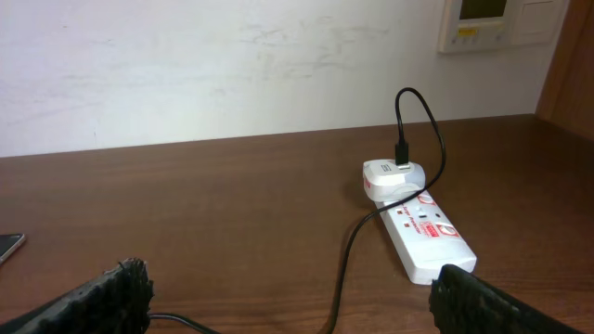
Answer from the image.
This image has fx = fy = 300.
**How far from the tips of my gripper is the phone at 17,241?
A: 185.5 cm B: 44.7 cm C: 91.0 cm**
B

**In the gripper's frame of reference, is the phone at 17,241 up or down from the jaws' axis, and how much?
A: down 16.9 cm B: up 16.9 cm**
A

